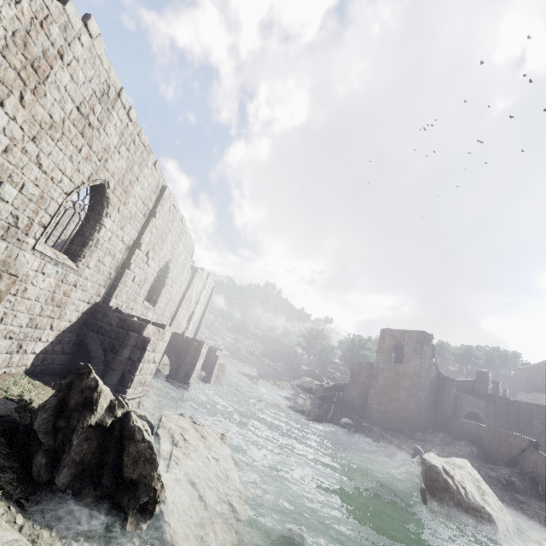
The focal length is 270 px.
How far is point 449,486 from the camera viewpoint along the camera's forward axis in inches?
541

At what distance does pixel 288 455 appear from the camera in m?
17.8

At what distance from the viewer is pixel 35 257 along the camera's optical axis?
8266mm

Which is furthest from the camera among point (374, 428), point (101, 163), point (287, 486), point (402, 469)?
point (374, 428)

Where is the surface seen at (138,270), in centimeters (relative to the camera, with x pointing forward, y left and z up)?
(1368, 673, 15)

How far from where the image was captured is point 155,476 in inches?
240

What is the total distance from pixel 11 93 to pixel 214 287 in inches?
1064

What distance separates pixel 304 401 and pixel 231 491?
3334 centimetres

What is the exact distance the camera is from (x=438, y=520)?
13.4 m

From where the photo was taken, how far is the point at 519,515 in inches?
637

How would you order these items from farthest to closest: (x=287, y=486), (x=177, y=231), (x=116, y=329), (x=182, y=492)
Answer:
1. (x=177, y=231)
2. (x=287, y=486)
3. (x=116, y=329)
4. (x=182, y=492)

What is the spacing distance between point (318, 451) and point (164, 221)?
20.3 m

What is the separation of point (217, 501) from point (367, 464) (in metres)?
18.1

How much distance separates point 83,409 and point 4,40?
8226 mm

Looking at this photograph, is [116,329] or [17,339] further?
[116,329]

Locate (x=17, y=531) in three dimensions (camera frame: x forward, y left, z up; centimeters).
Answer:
(470, 440, -445)

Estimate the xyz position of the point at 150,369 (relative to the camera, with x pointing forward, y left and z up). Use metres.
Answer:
(12.18, 5.46, -4.32)

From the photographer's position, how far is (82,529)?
5445 millimetres

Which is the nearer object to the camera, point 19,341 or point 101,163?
point 19,341

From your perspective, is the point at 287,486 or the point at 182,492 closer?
the point at 182,492

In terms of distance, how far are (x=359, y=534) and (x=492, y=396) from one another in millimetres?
30665

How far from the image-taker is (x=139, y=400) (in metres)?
12.0

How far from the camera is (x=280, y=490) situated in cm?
1225
